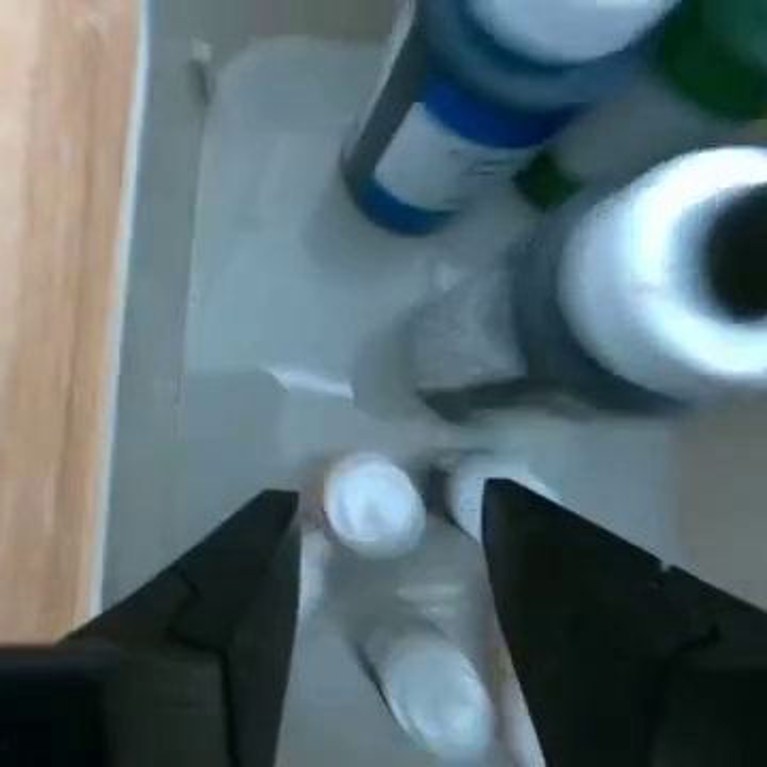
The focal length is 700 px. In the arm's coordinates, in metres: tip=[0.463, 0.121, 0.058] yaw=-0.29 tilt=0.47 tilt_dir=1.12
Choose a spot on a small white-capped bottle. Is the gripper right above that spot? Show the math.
Small white-capped bottle: pixel (373, 508)
Going straight down, the gripper lands at: (376, 497)
Gap right in the image ≈ 0.001 m
Gap up in the image ≈ -0.002 m
Image right, in the arm's axes = (cos(yaw), sin(yaw)) = (cos(-0.29), sin(-0.29)) = (0.958, -0.286)
Image up, in the arm's axes = (-sin(yaw), cos(yaw)) = (0.286, 0.958)
Move = gap right × image right + gap up × image up = 0.001 × (0.958, -0.286) + (-0.002) × (0.286, 0.958) = (0.000, -0.002) m
New position = tip + move = (0.463, 0.121) + (0.000, -0.002) = (0.463, 0.119) m
Distance to move = √(0.000² + (-0.002)²) = 0.002 m
Lined up (within 0.02 m)? 0.002 < 0.02, so yes
